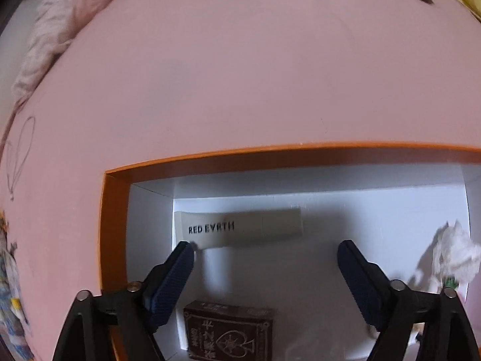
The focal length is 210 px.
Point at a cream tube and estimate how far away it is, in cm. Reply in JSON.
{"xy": [239, 229], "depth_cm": 12.0}
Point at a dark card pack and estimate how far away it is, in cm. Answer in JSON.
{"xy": [229, 339], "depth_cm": 9.4}
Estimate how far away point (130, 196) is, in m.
0.093
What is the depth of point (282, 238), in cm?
11.7
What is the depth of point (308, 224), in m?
0.117
